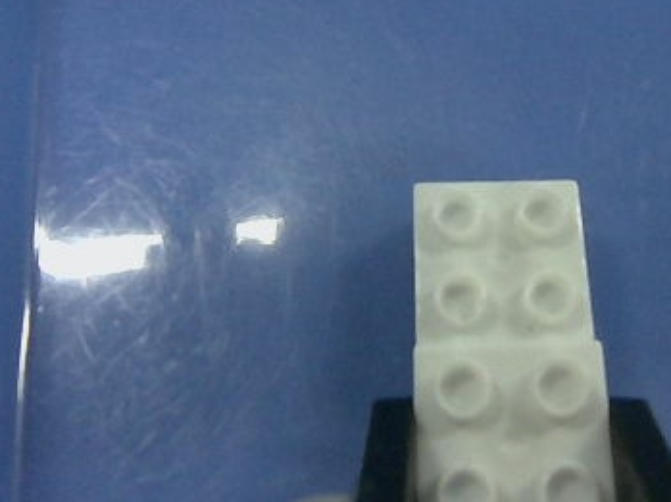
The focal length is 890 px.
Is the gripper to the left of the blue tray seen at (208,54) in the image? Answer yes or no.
No.
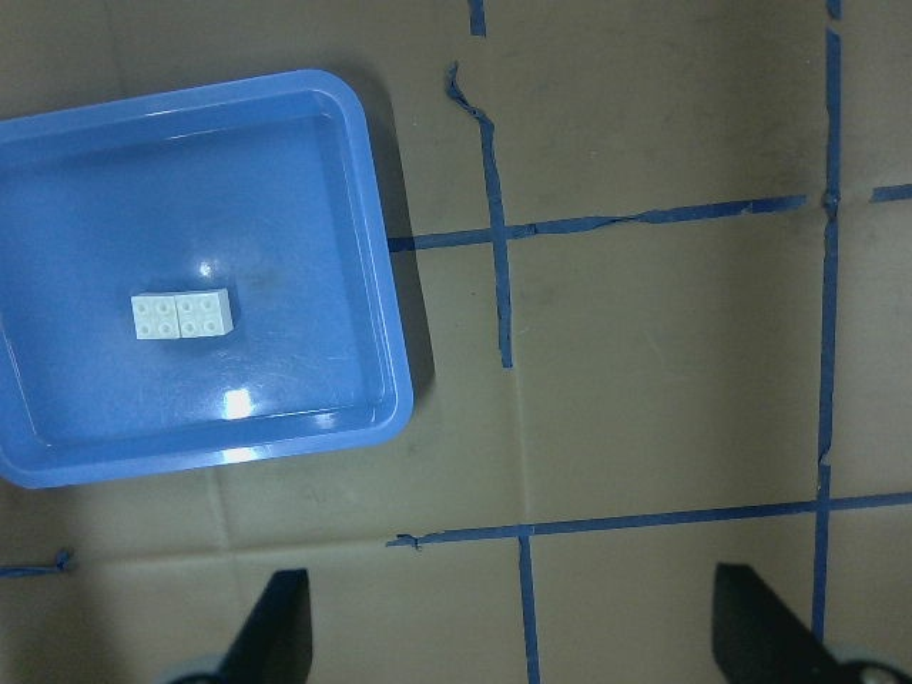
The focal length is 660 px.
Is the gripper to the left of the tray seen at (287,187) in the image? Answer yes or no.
No.
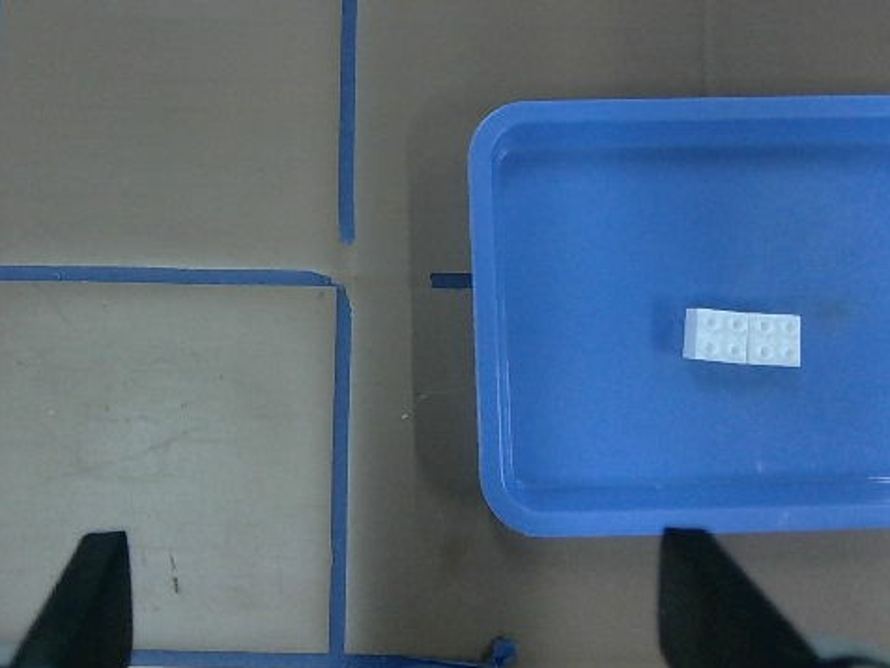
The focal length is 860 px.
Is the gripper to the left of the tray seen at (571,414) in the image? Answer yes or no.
Yes.
